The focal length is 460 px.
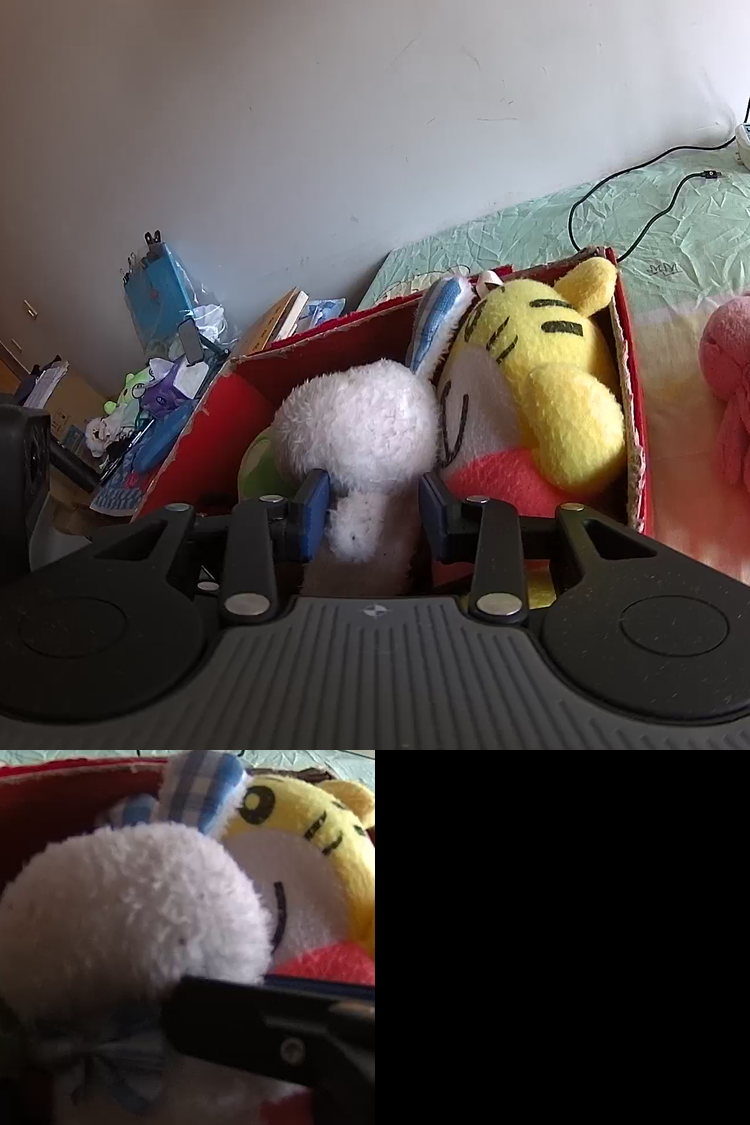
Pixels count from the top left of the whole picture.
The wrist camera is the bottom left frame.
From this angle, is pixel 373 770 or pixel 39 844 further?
pixel 373 770

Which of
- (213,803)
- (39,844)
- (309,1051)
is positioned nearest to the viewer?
(309,1051)

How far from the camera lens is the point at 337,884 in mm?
150

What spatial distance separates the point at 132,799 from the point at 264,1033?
0.13m

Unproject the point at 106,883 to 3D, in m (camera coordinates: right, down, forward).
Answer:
(-0.017, -0.012, 0.098)

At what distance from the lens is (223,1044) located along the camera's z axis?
89 mm

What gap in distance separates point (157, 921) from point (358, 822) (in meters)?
0.11

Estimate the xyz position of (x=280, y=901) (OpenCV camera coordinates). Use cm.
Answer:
(3.1, -1.2, 15.1)

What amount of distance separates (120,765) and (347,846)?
9.8 cm

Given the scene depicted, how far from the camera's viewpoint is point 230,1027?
0.289 feet

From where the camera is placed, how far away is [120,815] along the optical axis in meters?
0.18

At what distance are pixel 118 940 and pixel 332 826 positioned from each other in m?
0.10

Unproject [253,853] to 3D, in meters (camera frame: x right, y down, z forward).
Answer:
(0.023, -0.030, 0.159)

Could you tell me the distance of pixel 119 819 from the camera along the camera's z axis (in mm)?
177

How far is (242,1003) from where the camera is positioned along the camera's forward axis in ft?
0.29

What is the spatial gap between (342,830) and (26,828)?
13.2 centimetres

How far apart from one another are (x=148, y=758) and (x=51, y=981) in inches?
4.98

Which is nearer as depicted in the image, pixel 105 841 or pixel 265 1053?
pixel 265 1053

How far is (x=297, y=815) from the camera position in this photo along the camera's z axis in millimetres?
158

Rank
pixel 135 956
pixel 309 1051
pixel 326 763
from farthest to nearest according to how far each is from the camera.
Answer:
pixel 326 763, pixel 135 956, pixel 309 1051

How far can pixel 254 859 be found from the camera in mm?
158

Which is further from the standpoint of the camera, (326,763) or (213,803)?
(326,763)

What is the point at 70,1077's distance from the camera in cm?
11.5
